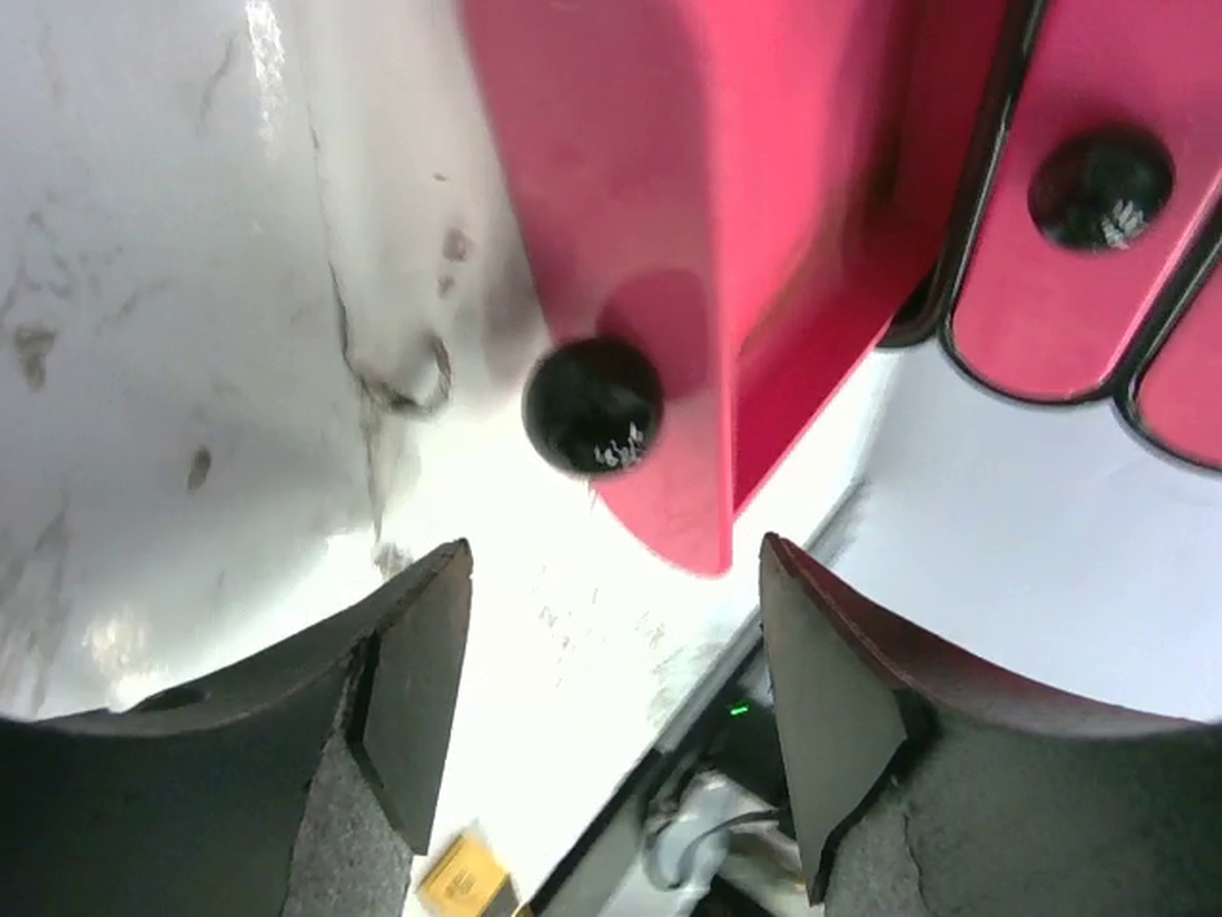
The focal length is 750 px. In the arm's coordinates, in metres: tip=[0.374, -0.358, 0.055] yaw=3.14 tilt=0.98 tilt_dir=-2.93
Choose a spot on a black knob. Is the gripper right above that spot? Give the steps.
Black knob: at (592, 402)
Spot straight below the gripper: (449, 471)
Error right in the image ≈ 0.014 m
Error up in the image ≈ 0.024 m
Image right, in the arm's axes = (cos(yaw), sin(yaw)) = (cos(3.14), sin(3.14)) = (-1.000, 0.002)
Image up, in the arm's axes = (-sin(yaw), cos(yaw)) = (-0.002, -1.000)
Move = error right × image right + error up × image up = 0.014 × (-1.000, 0.002) + 0.024 × (-0.002, -1.000) = (-0.014, -0.024) m
Goal = tip + move = (0.374, -0.358) + (-0.014, -0.024) = (0.360, -0.382) m
Length of the move = √((-0.014)² + (-0.024)²) = 0.028 m
Lined up (within 0.02 m)? 0.028 ≥ 0.02, so no
